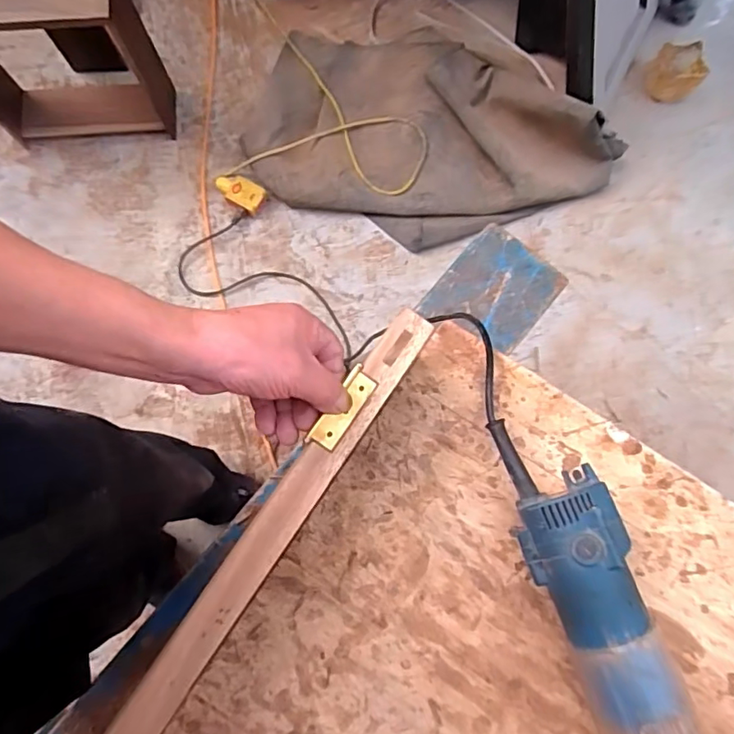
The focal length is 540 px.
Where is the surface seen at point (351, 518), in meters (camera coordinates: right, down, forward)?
(-0.013, 0.134, 0.482)

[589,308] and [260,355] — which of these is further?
[589,308]

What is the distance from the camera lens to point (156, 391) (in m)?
1.237

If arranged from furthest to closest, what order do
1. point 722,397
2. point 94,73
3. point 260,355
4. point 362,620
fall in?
1. point 94,73
2. point 722,397
3. point 362,620
4. point 260,355

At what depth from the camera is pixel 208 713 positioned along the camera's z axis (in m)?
0.449

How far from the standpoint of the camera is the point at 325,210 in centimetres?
131.5

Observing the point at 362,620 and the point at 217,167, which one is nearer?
the point at 362,620

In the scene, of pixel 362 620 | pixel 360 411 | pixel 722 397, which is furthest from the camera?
pixel 722 397

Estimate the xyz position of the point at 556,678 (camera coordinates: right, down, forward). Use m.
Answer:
(0.158, 0.261, 0.455)

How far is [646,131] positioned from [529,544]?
52.37 inches

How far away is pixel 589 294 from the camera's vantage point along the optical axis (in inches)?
50.70

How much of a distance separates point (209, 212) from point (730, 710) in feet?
4.210

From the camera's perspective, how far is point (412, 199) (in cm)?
132.3

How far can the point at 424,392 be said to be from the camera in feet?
1.668

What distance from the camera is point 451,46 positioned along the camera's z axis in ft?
4.499

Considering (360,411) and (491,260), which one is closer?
(360,411)

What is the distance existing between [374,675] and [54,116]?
140.4 centimetres

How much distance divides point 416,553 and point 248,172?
1.094m

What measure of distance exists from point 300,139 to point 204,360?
1.103 m

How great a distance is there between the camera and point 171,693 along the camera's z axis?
0.359 m

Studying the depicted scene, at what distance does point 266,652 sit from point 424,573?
148 mm

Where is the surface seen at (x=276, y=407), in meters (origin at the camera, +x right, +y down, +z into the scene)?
(-0.068, 0.031, 0.408)

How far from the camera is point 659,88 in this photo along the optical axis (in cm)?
136.5
